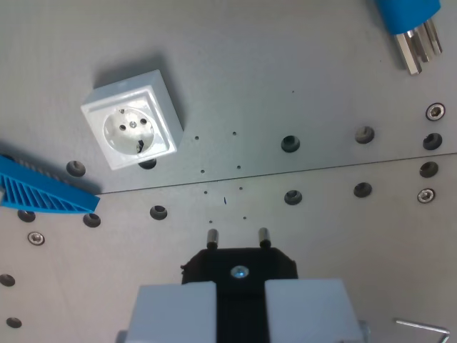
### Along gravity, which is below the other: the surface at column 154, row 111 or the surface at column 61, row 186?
The surface at column 61, row 186.

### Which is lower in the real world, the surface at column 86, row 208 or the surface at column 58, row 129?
The surface at column 58, row 129.

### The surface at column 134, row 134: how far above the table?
3.4 centimetres.

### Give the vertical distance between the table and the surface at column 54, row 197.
2.9 centimetres.

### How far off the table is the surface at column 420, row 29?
1.7 centimetres.

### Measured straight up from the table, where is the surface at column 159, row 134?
5.1 centimetres.

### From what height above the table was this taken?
38.2 centimetres.

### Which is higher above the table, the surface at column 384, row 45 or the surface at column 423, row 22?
The surface at column 423, row 22.

